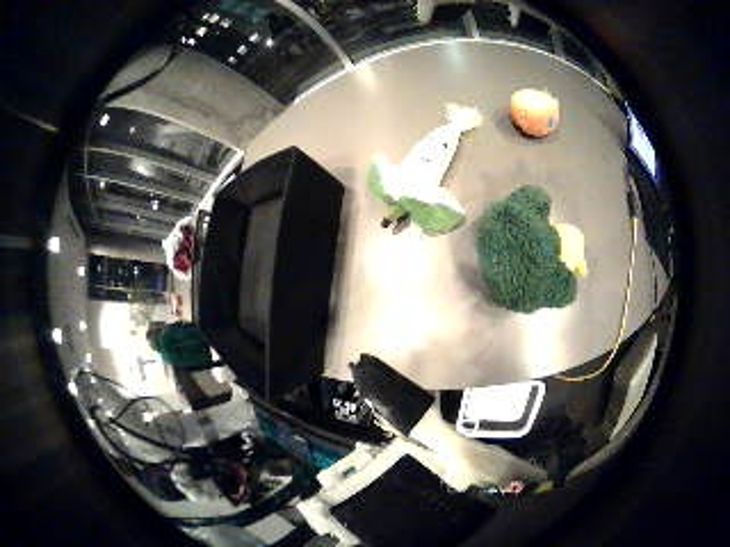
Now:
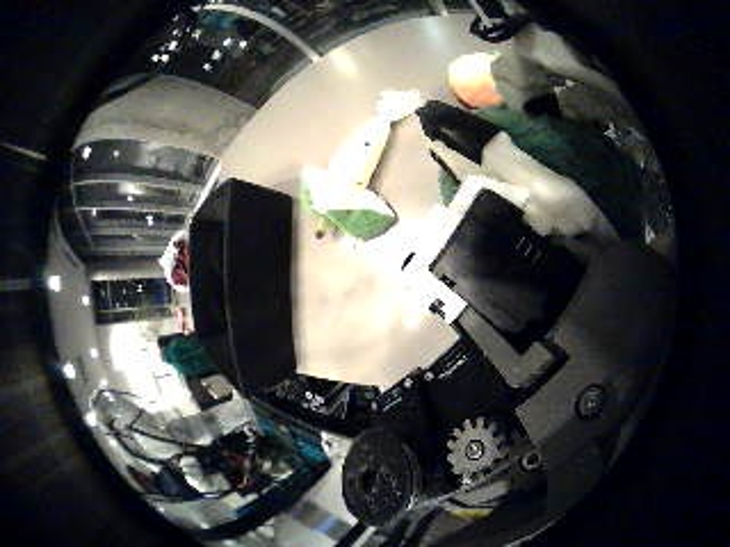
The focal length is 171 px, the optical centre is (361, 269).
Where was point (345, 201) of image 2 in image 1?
[418, 193]
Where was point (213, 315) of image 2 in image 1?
[221, 302]
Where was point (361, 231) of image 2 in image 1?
[430, 225]
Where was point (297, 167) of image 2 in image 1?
[352, 159]
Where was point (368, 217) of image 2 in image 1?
[440, 212]
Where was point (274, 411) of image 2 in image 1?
[287, 417]
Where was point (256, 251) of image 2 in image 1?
[309, 232]
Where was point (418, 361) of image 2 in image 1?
[475, 359]
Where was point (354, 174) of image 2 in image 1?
[431, 169]
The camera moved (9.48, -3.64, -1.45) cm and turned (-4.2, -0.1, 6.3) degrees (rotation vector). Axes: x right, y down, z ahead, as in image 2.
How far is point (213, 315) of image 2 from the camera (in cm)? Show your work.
Same point in image 1: (221, 302)
Lens distortion: too large to triangulate
Depth ≈ 45.5 cm
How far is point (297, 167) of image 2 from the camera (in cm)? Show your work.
Same point in image 1: (352, 159)
Lens distortion: too large to triangulate
Depth ≈ 33.5 cm
